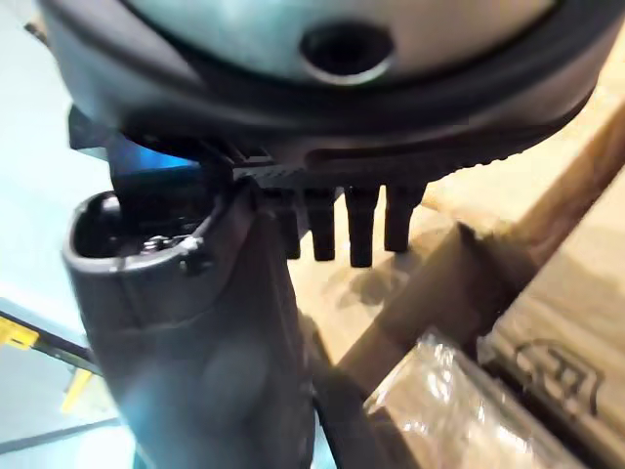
Of the pair the surface at [515, 415] and the surface at [246, 138], the one farther out is the surface at [515, 415].
Of the surface at [150, 447] and the surface at [374, 296], the camera is closer to the surface at [150, 447].
The Euclidean distance from the surface at [450, 218] to the surface at [126, 96] measures 14.7 cm.
Between the surface at [450, 218] and the surface at [126, 96], the one lying at greater depth is the surface at [450, 218].
The picture puts the surface at [538, 169] at a depth of 14.3 cm.
The surface at [374, 296] lies at a distance from the surface at [538, 169] of about 10.1 cm.
